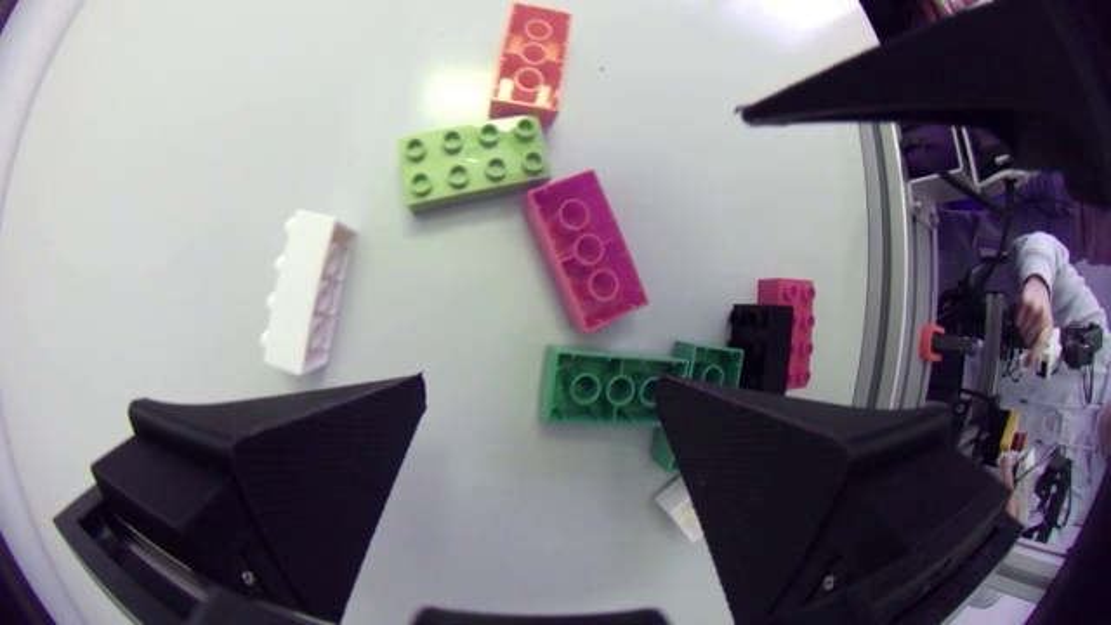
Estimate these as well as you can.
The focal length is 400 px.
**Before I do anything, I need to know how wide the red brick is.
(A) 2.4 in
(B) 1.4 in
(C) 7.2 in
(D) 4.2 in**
(B)

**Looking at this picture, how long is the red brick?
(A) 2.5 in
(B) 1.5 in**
(A)

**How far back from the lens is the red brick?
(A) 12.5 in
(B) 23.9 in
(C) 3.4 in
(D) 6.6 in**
(D)

